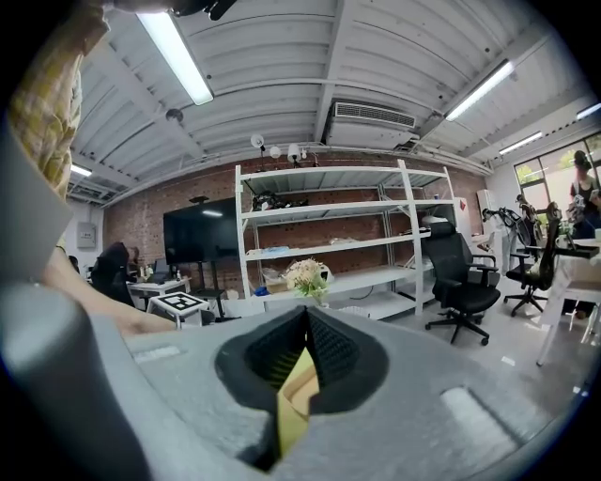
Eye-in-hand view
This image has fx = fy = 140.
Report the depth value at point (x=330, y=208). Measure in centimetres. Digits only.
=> 152.7
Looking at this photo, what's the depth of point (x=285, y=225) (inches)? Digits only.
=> 86.9
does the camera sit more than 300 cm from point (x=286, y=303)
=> Nope.
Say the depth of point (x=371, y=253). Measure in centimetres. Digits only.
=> 225.0
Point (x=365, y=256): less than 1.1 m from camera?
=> Nope.
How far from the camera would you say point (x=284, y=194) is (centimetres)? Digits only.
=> 220.7
